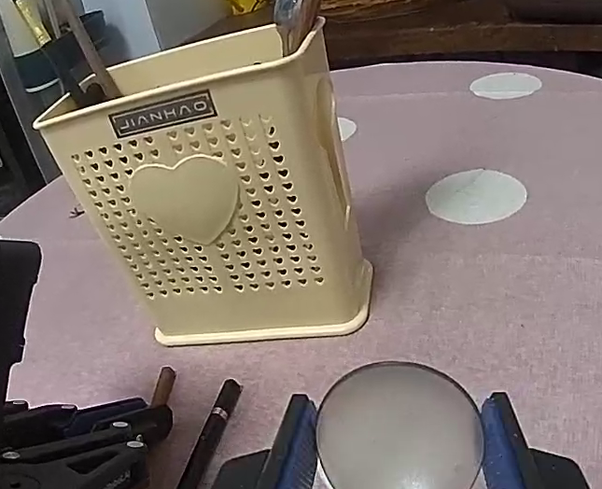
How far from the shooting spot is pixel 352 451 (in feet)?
0.39

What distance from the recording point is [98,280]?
0.43 m

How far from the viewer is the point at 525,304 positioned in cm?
28.9

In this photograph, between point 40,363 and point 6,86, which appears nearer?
point 40,363

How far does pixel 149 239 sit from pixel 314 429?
196 mm

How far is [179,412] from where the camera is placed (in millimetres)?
296

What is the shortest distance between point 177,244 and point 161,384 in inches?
3.25

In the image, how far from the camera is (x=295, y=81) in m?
0.23

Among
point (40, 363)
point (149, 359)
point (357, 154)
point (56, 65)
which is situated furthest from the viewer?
point (357, 154)

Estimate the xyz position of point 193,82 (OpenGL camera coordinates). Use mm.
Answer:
(-46, 67, -230)

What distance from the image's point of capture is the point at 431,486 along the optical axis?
0.371 ft

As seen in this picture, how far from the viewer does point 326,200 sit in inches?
10.52

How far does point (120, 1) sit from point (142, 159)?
0.87m

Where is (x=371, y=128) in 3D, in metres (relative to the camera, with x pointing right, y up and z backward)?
(0.063, 0.105, -0.511)

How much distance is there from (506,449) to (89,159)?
236mm

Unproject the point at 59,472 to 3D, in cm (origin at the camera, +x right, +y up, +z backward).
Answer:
(-8.5, -7.5, -17.2)

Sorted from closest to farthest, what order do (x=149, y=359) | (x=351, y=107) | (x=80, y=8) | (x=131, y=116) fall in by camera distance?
(x=131, y=116) < (x=149, y=359) < (x=351, y=107) < (x=80, y=8)

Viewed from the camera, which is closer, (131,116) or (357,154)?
(131,116)

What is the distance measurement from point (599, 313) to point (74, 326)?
342 mm

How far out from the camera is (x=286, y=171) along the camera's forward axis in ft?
0.84

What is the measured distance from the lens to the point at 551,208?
34.9cm

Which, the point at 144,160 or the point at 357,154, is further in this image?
the point at 357,154

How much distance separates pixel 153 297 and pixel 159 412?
2.80 inches
